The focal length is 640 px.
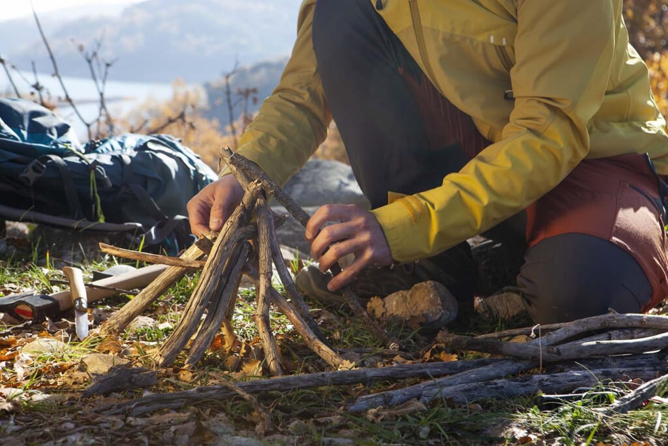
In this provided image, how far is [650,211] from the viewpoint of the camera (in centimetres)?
229

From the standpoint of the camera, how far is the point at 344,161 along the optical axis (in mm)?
12062

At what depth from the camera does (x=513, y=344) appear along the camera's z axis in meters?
1.85

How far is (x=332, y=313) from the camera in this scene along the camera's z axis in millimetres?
2631

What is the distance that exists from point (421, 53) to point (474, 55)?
19 cm

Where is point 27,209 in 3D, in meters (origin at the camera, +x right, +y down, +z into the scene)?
(-1.74, -0.07, 3.62)

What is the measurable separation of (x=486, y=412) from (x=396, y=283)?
38.4 inches

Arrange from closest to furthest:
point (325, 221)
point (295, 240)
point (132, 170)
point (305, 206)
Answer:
point (325, 221)
point (132, 170)
point (295, 240)
point (305, 206)

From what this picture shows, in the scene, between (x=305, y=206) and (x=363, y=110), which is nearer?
(x=363, y=110)

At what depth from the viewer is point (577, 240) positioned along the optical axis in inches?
86.1

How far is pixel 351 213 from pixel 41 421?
1047 mm

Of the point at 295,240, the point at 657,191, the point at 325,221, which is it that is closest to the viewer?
the point at 325,221

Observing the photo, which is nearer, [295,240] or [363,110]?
[363,110]

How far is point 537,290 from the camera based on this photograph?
2.25 m

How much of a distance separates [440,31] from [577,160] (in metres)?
0.64

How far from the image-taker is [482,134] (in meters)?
2.45

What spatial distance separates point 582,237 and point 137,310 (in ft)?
5.16

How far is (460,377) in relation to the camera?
1.81 metres

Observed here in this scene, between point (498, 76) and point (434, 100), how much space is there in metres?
0.32

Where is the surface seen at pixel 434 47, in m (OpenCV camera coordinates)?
(0.35, -0.60, 2.20)

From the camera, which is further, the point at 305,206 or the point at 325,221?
the point at 305,206

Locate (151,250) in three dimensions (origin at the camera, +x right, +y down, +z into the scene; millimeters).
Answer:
(-1049, 157, 3652)

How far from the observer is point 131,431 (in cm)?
160
